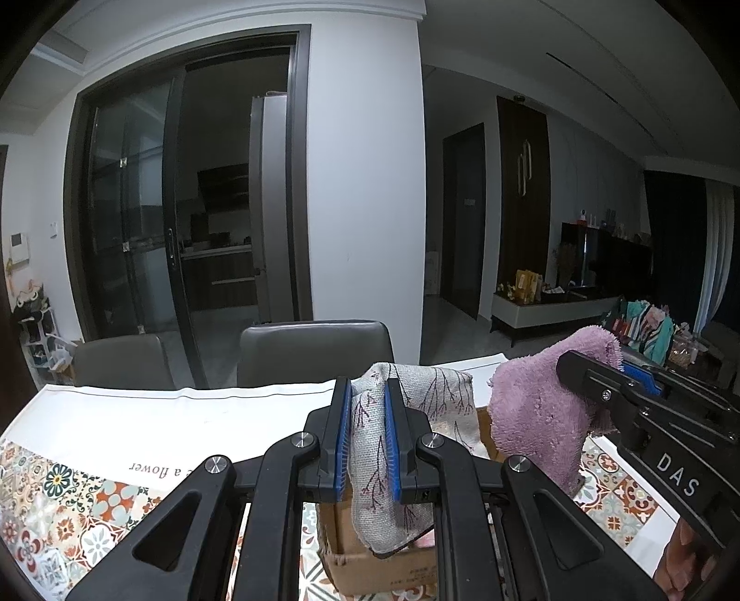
Comparing the spot at [300, 93] and the grey printed cloth located at [416, 398], the smaller distance from the camera belongs to the grey printed cloth located at [416, 398].
Between the spot at [394, 242] and the spot at [574, 464], the one more in the foreground is the spot at [574, 464].
The camera is separated from the spot at [480, 349] by 7.5 feet.
